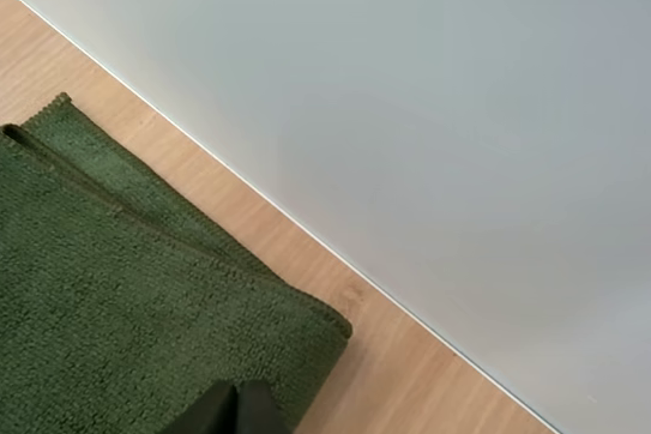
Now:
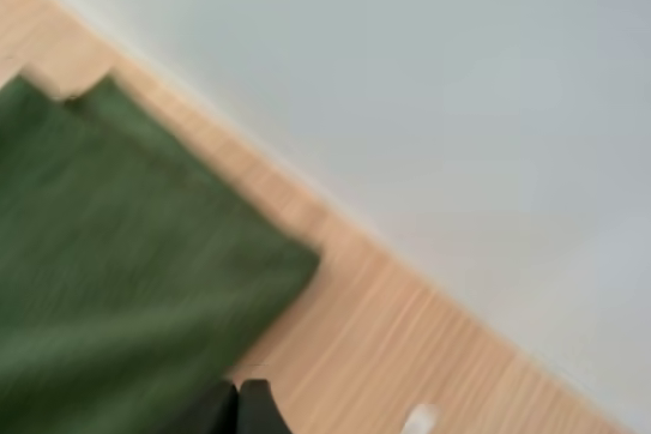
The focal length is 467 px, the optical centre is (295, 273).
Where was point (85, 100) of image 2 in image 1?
[33, 125]
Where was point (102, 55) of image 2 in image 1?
[56, 66]
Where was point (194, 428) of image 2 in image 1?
on the gripper
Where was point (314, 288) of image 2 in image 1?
[348, 372]
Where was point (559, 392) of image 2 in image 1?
out of view
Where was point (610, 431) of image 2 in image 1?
out of view
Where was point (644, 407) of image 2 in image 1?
out of view
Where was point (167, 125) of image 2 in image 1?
[141, 154]
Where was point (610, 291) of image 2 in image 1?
out of view
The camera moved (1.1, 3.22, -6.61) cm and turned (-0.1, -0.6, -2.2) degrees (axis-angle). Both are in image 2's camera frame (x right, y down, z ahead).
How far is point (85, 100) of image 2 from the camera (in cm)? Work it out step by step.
In image 1: (33, 125)
Lens distortion: small
With the camera's turn undone = (33, 125) rotated by (0.1, 0.6, 2.2) degrees = (45, 115)
Disparity in x = 45 - 85 = -40 px
Pixels from centre = 45 - 295 = -250 px
Depth = (focal length * move right - pixels from centre * move ahead) / disparity = (467 * 1.1 - (-250) * (-6.61)) / (-40) = (513.7 - 1652.5) / (-40) = -1138.8 / (-40) = 28.5 cm
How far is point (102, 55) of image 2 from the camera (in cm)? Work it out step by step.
In image 1: (56, 66)
Lens distortion: small
With the camera's turn undone = (56, 66) rotated by (0.1, 0.6, 2.2) degrees = (70, 57)
Disparity in x = 70 - 102 = -32 px
Pixels from centre = 70 - 295 = -225 px
Depth = (focal length * move right - pixels from centre * move ahead) / disparity = (467 * 1.1 - (-225) * (-6.61)) / (-32) = (513.7 - 1487.25) / (-32) = -973.55 / (-32) = 30.4 cm
